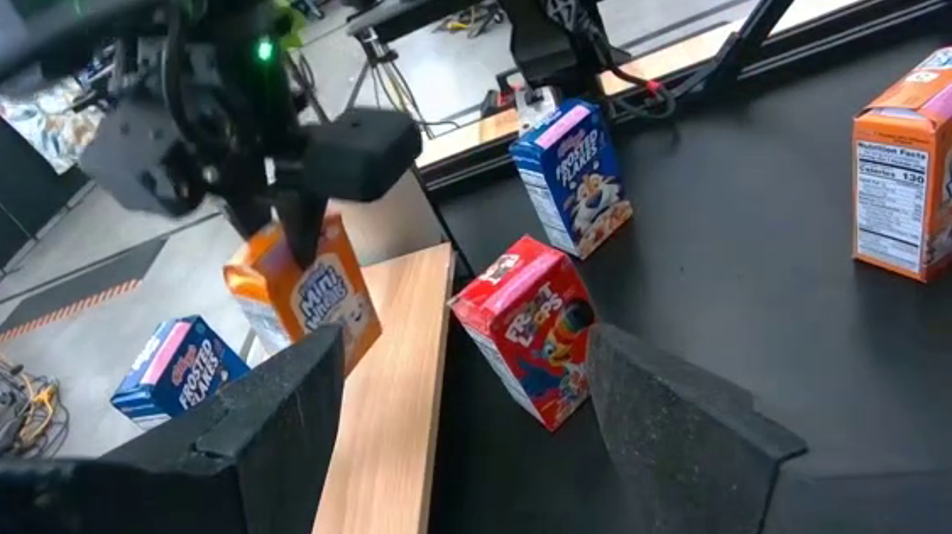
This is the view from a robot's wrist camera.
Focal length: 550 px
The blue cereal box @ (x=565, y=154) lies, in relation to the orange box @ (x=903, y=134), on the left side of it in the image.
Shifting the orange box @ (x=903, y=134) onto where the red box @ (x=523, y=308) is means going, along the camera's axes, 8 in left, 4 in down and 2 in forward.
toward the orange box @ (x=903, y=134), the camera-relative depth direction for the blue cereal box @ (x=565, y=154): closer
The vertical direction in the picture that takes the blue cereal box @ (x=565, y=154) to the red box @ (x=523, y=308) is down.
